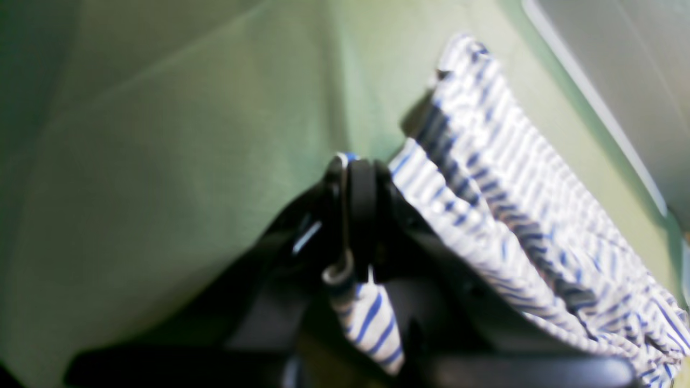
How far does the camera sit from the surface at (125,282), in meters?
Estimated at 0.158 m.
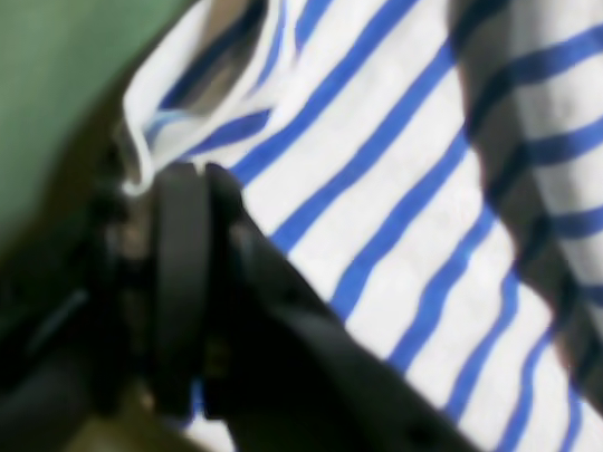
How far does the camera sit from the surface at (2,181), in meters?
Estimated at 0.110 m.
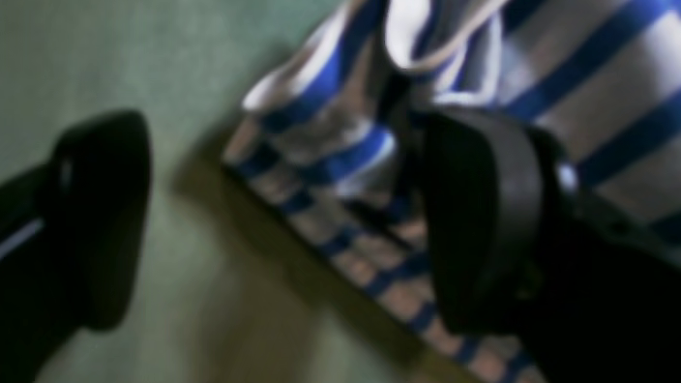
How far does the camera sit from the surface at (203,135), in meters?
Estimated at 0.136 m.
